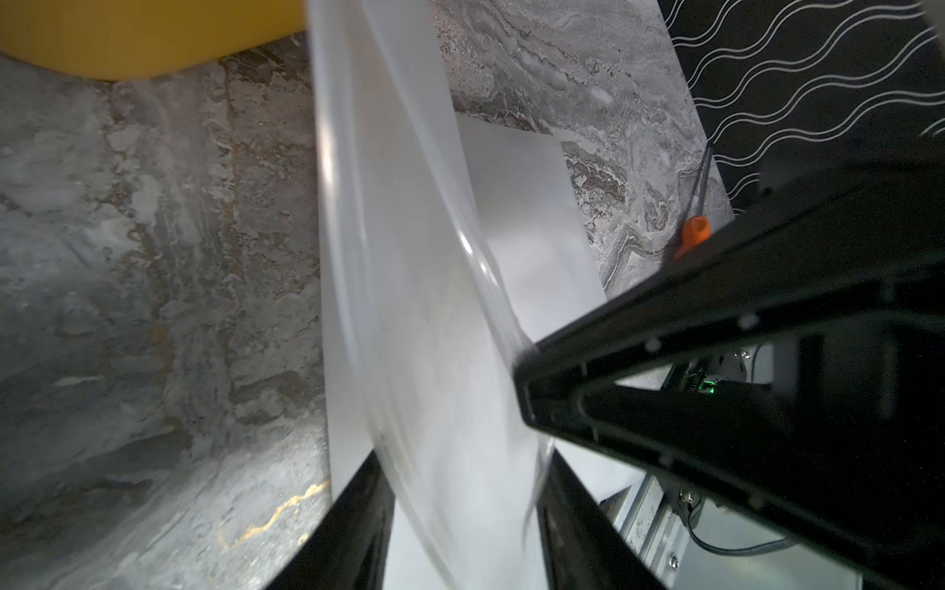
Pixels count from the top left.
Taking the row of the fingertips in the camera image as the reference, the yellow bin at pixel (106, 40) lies above it.
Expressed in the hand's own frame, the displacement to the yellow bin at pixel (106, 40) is 111 mm to the left, 104 mm up and 60 mm forward.
